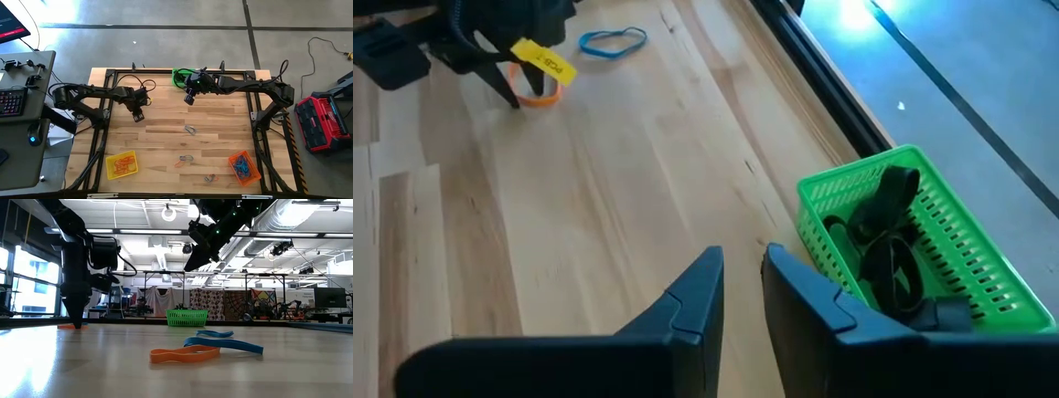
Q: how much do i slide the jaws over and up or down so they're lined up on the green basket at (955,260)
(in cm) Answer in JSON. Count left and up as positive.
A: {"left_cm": -17.4, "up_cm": -8.3}
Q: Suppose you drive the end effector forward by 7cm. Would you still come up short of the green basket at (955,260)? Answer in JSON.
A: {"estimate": true}
